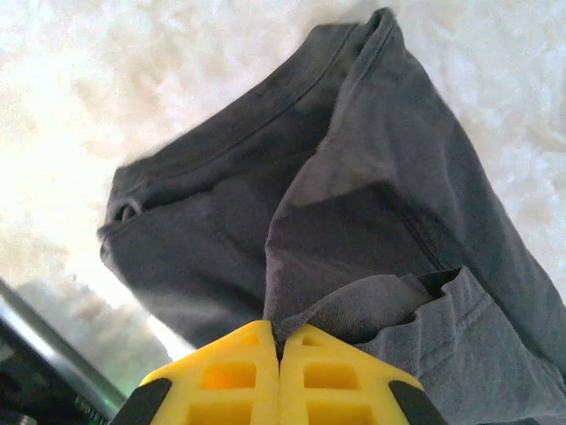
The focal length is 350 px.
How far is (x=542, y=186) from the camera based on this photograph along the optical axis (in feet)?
0.909

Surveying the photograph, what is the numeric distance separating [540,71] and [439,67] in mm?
89

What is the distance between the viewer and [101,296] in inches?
8.61

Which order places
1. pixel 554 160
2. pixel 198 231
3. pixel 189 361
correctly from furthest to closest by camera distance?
pixel 554 160 → pixel 198 231 → pixel 189 361

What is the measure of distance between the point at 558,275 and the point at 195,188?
29.8 centimetres

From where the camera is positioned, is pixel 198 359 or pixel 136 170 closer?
pixel 198 359

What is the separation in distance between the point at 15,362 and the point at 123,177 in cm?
12.9

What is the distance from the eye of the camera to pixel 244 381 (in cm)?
7.3

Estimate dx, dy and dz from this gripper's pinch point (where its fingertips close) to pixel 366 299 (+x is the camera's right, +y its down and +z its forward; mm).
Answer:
(28, -7, 17)

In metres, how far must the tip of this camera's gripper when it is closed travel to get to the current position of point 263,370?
0.027

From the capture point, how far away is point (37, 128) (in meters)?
0.207

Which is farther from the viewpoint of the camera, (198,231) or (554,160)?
(554,160)

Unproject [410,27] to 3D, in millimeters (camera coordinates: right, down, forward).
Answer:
(97, -136, 249)

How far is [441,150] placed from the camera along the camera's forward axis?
0.777ft

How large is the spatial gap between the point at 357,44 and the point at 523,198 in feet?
0.589

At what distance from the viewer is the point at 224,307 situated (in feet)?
0.672

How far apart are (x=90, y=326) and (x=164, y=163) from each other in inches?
4.46

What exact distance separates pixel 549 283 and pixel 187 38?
1.029 feet

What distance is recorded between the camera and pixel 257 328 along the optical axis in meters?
0.086

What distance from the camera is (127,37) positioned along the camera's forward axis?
21.4 centimetres

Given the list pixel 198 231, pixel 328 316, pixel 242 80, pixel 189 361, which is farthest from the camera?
pixel 242 80

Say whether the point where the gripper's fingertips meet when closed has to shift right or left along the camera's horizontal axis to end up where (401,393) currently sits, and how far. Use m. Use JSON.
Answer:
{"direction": "right", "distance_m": 0.021}

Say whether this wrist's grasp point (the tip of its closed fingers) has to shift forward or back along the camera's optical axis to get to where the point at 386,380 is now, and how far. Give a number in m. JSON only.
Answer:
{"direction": "back", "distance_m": 0.030}

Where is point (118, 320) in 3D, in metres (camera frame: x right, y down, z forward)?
(-0.102, 0.067, 0.221)

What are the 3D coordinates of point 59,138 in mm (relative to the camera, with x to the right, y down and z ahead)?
(-133, -47, 210)

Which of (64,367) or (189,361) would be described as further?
(64,367)

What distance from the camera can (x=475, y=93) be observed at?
0.262 m
